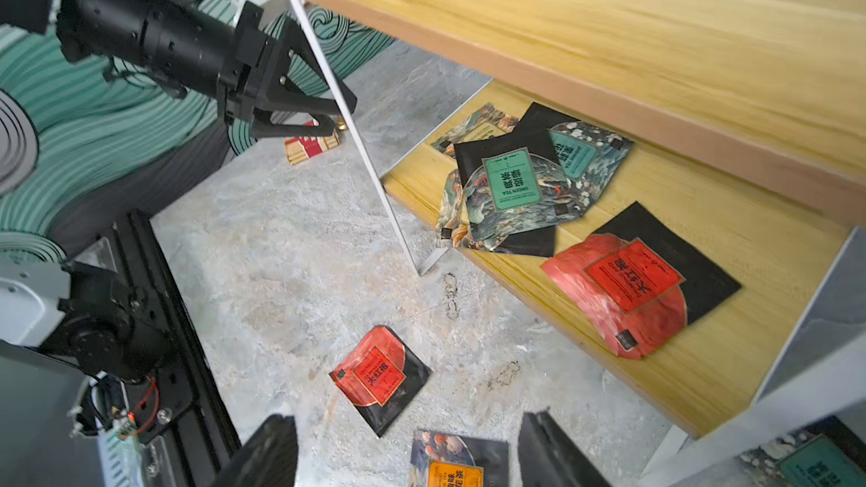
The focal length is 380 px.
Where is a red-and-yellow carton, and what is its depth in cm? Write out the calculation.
Location: (313, 149)
Edges: (286, 152), (339, 143)
Apparent span = sqrt((339 - 286)^2 + (152 - 143)^2) = 54 px
Real span: about 9.3 cm
Distance from the camera = focal length * real span / apparent span = 380 * 9.3 / 54 = 65.4 cm
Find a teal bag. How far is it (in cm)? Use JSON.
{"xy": [825, 481], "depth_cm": 28.6}
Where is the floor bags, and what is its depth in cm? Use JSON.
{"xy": [391, 393], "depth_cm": 40.0}
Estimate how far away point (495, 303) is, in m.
0.427
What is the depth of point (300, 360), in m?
0.445
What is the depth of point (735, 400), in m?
0.203
